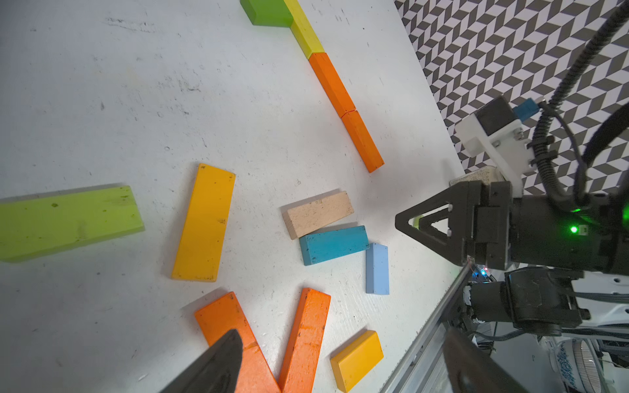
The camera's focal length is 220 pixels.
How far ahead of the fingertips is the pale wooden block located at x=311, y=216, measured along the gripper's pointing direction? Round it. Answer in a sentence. The fingertips would draw level with the pale wooden block located at x=311, y=216 after a forward move of 6 in.
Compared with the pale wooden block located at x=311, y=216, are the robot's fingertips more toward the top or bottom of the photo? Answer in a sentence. The robot's fingertips are closer to the bottom edge than the pale wooden block located at x=311, y=216.
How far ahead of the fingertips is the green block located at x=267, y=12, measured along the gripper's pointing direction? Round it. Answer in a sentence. The fingertips would draw level with the green block located at x=267, y=12 after a forward move of 11 in.
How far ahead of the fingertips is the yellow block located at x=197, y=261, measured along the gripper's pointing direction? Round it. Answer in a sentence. The fingertips would draw level with the yellow block located at x=197, y=261 after a forward move of 3 in.
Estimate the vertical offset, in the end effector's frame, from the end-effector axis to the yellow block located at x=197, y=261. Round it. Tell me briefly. It's 1 in down in the gripper's frame.
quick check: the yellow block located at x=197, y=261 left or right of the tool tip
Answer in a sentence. Compared with the jaws, the yellow block located at x=197, y=261 is off to the left.
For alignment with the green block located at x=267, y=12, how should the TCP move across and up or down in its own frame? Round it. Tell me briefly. Move 3 in to the left and 7 in up.
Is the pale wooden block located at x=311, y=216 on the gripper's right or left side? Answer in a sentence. Compared with the jaws, the pale wooden block located at x=311, y=216 is off to the left.
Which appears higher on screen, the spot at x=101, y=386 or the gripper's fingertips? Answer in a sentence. In the photo, the gripper's fingertips appear higher than the spot at x=101, y=386.
